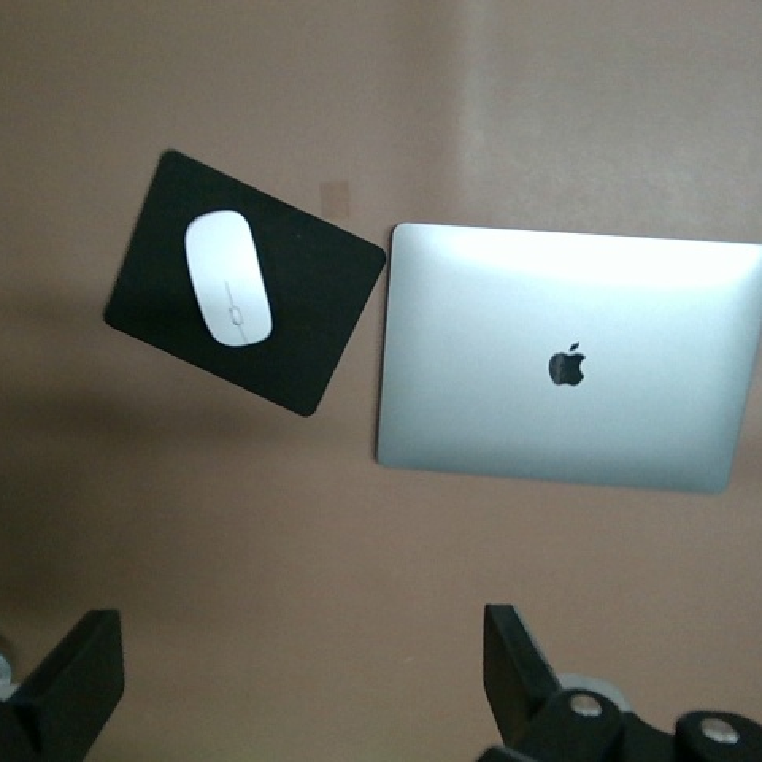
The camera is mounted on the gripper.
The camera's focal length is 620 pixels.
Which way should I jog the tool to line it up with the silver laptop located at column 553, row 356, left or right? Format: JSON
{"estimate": "right"}
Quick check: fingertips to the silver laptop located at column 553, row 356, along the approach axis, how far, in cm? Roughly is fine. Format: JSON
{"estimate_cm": 35}
